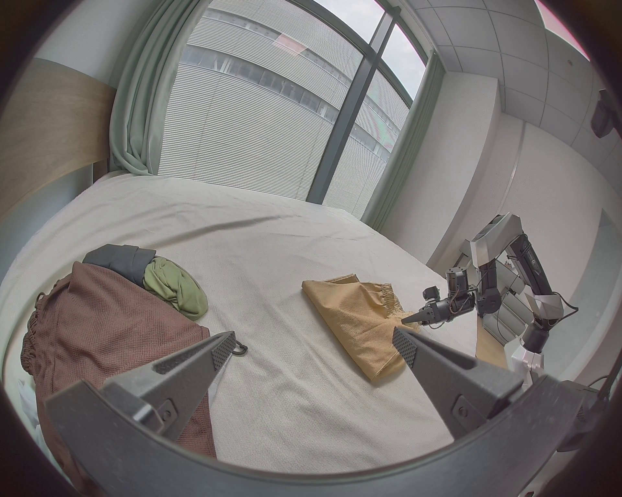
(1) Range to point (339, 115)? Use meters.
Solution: roughly 1.257 meters
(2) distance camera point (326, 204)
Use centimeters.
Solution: roughly 164.0 centimeters
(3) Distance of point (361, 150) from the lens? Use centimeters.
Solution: roughly 150.3 centimeters
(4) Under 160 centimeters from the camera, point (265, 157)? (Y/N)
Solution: Y
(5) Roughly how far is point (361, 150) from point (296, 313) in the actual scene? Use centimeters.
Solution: roughly 170.9 centimeters
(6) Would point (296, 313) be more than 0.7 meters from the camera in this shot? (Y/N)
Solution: N
